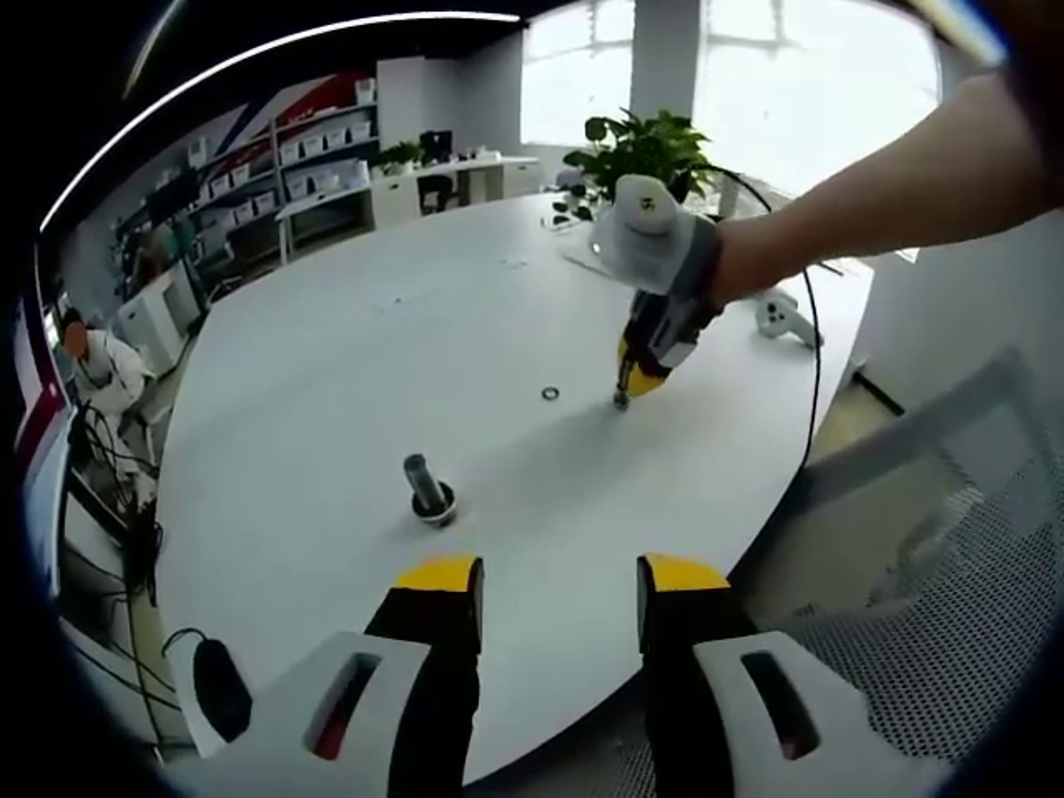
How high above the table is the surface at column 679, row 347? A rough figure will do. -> approximately 11 cm
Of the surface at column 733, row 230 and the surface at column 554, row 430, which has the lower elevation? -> the surface at column 554, row 430
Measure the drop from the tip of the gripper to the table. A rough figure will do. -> approximately 14 cm
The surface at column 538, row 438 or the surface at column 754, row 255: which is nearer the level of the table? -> the surface at column 538, row 438
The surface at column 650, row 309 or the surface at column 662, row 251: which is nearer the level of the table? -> the surface at column 650, row 309
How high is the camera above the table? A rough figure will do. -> approximately 26 cm
